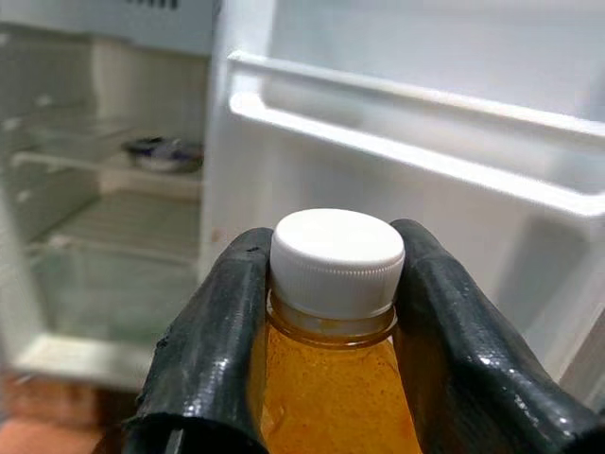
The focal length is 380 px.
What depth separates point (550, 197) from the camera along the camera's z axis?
0.25 meters

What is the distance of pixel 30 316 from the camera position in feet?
2.48

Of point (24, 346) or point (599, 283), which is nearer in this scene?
point (599, 283)

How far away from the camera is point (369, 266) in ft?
0.23

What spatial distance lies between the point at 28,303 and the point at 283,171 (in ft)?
2.16

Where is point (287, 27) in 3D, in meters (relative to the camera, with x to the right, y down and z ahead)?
(-0.013, -0.180, 0.359)

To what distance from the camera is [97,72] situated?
85.1cm

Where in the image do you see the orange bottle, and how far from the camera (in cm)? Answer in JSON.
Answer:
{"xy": [326, 407], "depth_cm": 8.3}

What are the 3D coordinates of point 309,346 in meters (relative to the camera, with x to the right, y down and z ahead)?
(0.002, 0.026, 0.078)

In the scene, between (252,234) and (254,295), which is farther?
(252,234)

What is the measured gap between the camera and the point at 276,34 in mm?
368

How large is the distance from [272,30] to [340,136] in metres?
0.14

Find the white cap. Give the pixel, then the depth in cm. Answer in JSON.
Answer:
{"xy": [336, 258], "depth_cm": 7.1}

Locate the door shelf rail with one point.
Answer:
[415, 155]

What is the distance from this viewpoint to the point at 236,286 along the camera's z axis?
0.223 feet

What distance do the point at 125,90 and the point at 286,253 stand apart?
93.1 cm

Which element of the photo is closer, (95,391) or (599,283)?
(599,283)

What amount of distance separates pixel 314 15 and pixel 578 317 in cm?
31.1

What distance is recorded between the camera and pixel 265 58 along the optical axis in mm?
362

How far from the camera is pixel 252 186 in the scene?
414 mm
